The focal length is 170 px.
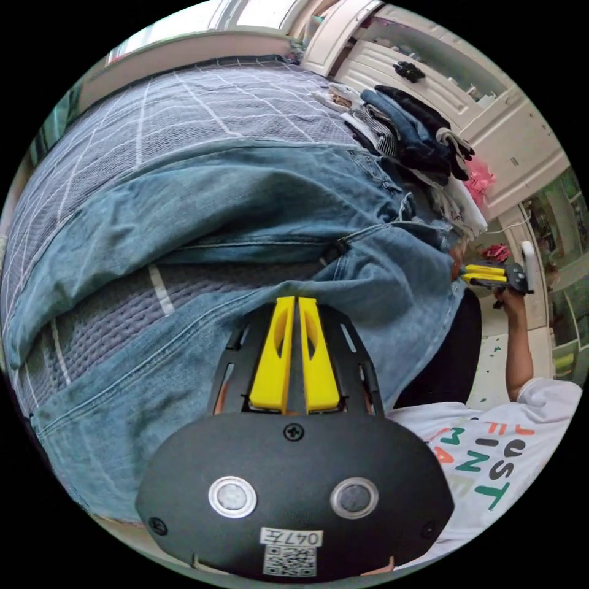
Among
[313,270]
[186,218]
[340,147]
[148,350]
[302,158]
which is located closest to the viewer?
[148,350]

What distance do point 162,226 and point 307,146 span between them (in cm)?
34.4

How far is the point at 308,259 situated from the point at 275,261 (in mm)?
42

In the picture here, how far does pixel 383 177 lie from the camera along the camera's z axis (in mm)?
319

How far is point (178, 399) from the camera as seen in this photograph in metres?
0.12

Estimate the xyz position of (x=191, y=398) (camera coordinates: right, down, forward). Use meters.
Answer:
(-0.098, 0.093, 0.126)

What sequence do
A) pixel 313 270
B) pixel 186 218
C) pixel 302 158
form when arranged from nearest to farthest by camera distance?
pixel 186 218 < pixel 313 270 < pixel 302 158

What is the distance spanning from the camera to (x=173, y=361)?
130mm

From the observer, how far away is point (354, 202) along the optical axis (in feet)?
0.90

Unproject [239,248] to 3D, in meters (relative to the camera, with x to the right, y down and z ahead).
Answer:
(-0.063, -0.055, 0.179)

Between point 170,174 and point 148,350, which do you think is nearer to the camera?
point 148,350

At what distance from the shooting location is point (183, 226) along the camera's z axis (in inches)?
5.95

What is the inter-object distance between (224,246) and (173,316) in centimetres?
9.1

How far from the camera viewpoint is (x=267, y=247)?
0.19 meters

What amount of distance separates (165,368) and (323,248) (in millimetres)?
219

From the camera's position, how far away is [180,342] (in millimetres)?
135

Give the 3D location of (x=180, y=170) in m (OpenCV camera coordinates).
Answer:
(-0.161, -0.177, 0.167)

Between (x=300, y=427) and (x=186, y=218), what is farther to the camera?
(x=186, y=218)

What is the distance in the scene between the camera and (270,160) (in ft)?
0.81

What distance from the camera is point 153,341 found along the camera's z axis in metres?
0.13

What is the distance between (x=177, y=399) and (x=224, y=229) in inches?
7.39

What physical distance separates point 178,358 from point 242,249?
13.0 cm

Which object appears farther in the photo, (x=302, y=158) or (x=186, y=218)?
(x=302, y=158)
